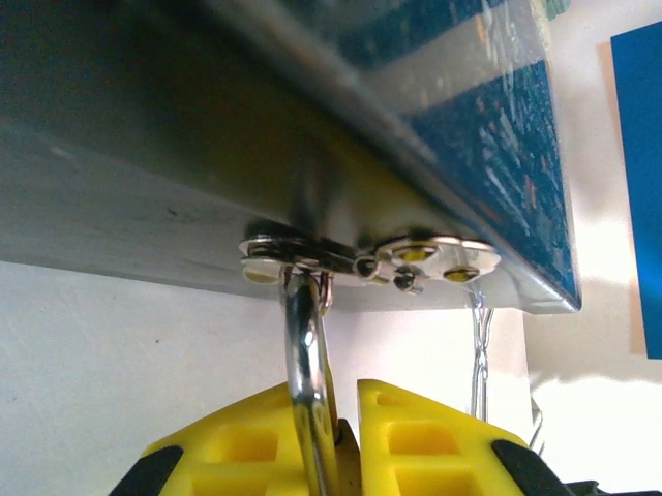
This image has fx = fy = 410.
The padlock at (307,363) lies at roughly 6 cm from the camera.
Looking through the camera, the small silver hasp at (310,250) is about 7 cm away.
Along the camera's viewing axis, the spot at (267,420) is 7 cm out.
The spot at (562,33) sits 56 cm from the camera.
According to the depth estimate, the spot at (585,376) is 53 cm from the camera.
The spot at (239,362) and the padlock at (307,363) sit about 7 cm from each other.
